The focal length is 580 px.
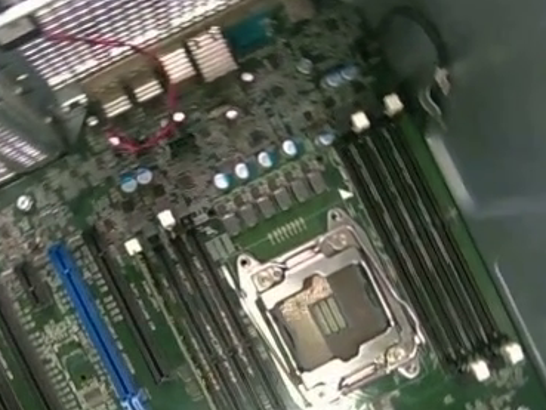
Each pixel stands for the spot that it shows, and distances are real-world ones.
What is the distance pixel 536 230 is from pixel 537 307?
5.1 cm

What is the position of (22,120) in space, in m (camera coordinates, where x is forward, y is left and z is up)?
(0.236, 0.104, 0.035)

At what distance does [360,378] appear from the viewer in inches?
12.50

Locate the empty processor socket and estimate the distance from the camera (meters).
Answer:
(327, 321), 0.322 meters

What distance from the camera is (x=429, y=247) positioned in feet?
1.085

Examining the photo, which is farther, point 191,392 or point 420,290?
point 420,290

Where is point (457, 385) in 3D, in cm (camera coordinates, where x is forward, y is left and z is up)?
(32.9, -10.3, -10.1)

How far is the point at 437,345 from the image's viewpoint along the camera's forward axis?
1.075ft

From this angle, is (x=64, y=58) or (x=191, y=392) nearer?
(x=64, y=58)

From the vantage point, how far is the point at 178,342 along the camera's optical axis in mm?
307

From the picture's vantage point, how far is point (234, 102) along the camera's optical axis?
1.069 feet

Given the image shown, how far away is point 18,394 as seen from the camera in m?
0.296

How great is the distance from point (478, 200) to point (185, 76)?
0.541 feet

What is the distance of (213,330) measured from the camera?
1.021 feet

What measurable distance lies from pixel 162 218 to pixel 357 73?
0.135m

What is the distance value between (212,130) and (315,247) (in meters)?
0.085

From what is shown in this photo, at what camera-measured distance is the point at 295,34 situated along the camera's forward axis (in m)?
0.334

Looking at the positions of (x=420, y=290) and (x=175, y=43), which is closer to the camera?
(x=175, y=43)
